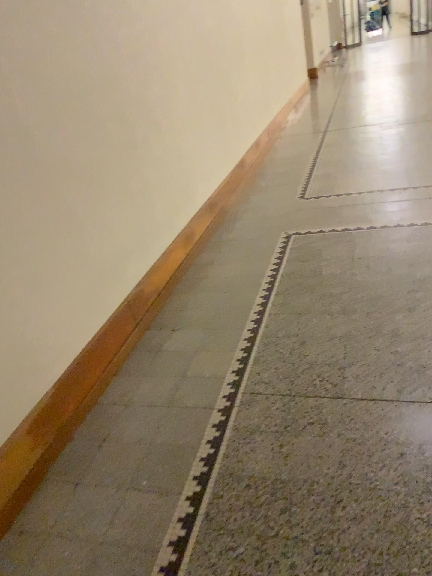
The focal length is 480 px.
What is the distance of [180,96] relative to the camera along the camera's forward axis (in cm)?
326

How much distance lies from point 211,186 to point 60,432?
2.46 m

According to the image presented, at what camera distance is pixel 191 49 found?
11.5ft

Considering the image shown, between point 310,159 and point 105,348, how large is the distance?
11.0 ft

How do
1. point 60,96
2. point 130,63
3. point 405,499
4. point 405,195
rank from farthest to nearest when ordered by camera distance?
1. point 405,195
2. point 130,63
3. point 60,96
4. point 405,499

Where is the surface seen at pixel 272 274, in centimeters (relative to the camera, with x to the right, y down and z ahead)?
(34, -4, 286)

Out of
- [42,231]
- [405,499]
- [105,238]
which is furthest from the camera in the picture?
[105,238]

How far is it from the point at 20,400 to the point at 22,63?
49.7 inches

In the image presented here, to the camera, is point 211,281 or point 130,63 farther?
point 211,281

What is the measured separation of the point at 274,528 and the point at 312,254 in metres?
1.89

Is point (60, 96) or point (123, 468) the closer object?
point (123, 468)

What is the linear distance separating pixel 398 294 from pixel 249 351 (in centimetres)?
83

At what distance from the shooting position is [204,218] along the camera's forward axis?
3.64 m

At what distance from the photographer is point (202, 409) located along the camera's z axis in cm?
193

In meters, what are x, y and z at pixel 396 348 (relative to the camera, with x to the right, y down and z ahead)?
(0.77, 0.29, 2.04)

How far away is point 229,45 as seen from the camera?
4.47 metres

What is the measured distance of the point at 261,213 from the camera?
3.82m

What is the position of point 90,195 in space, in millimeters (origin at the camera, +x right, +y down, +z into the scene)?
(-580, -399, 2209)

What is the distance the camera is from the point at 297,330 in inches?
91.0

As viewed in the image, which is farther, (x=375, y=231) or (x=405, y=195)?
(x=405, y=195)

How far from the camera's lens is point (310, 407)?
183cm

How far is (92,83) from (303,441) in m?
1.83

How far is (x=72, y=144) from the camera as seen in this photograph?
209 centimetres
